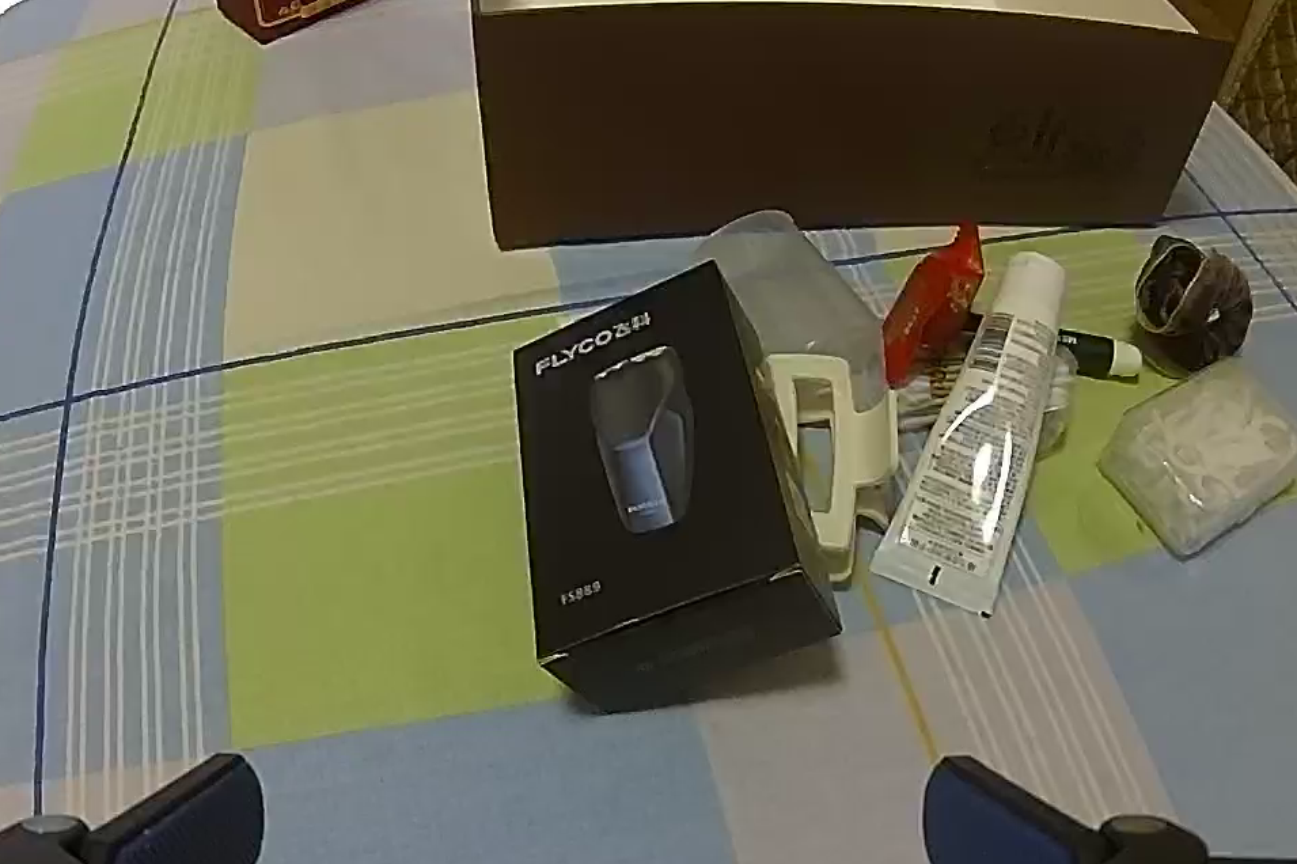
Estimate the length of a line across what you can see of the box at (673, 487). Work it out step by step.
Real size ≈ 8.0 cm
Opposite edges: (526, 530), (789, 454)
Size in pixels = √((789 − 526)² + (530 − 454)²) = 274 px
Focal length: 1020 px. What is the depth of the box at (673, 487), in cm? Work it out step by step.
Distance from the camera = focal length × real size / size in pixels = 1020 × 8.0 / 274 = 29.8 cm
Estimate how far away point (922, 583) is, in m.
0.335
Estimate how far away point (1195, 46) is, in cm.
35.6
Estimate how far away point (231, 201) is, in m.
0.450
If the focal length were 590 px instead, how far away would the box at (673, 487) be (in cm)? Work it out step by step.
Distance from the camera = focal length × real size / size in pixels = 590 × 8.0 / 274 = 17.2 cm
